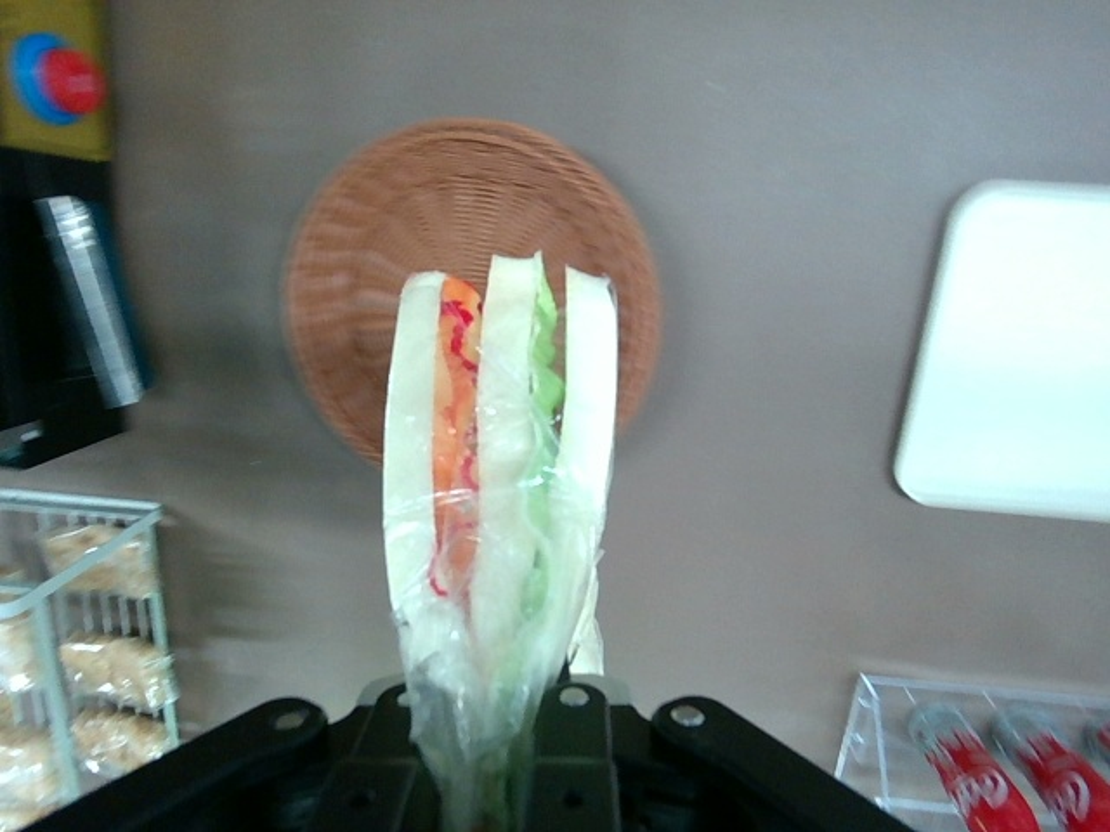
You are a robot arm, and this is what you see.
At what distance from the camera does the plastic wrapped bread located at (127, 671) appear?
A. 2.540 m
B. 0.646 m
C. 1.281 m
B.
